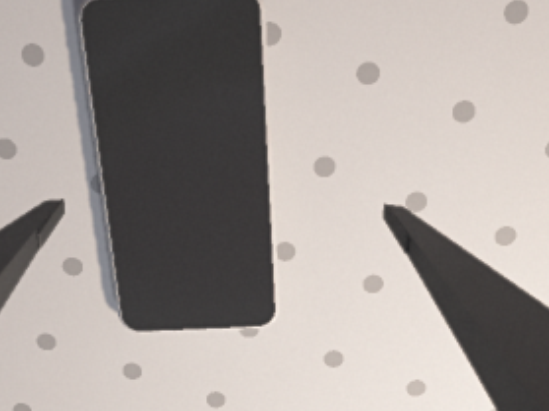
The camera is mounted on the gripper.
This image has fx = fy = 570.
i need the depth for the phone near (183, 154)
Roughly 0.234 metres.
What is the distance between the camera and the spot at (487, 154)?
Roughly 0.249 metres.
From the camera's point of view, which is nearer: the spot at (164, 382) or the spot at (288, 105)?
The spot at (288, 105).
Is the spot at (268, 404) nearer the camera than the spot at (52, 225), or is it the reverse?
The spot at (52, 225).
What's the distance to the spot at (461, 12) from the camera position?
Roughly 0.225 metres.
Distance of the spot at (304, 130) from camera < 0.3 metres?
Yes.
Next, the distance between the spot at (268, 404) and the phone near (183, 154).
Roughly 0.138 metres.
